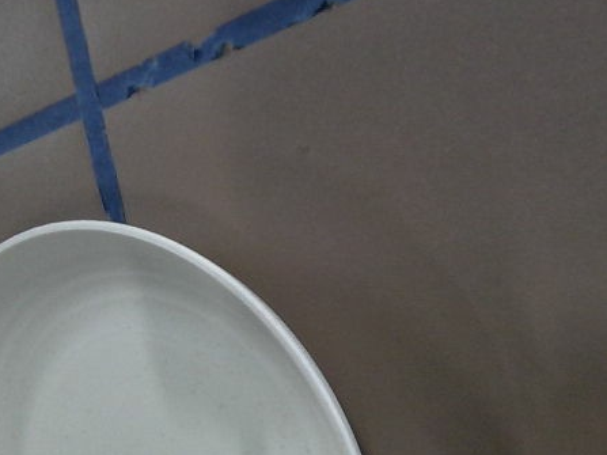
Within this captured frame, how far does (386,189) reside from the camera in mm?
185

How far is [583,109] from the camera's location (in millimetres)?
160

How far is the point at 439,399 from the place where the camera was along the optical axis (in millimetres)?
179

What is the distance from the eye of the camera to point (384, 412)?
187 millimetres

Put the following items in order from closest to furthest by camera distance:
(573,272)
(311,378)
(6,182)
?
(573,272), (311,378), (6,182)

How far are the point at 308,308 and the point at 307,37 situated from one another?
8.4cm

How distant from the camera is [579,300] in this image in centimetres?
16.2

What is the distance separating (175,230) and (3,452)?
4.96 inches

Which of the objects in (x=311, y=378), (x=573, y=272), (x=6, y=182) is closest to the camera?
(x=573, y=272)

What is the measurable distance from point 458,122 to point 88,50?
0.139 m

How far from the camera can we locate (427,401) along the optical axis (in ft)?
0.594

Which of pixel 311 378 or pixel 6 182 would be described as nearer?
pixel 311 378

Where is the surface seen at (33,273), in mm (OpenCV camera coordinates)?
(-97, 17, 227)

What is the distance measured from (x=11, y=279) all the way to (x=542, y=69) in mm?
189

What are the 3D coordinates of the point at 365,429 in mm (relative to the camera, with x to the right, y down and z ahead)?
(19, 62, 190)

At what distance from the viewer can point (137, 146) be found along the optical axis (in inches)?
8.88

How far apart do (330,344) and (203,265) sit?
1.83 inches

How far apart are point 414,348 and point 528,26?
9.4cm

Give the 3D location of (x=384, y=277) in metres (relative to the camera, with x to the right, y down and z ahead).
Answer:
(0.024, 0.015, 0.186)

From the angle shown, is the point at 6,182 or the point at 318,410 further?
the point at 6,182

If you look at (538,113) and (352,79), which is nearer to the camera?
(538,113)

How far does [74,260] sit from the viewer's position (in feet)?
0.721

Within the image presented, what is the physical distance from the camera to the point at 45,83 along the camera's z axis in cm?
24.4
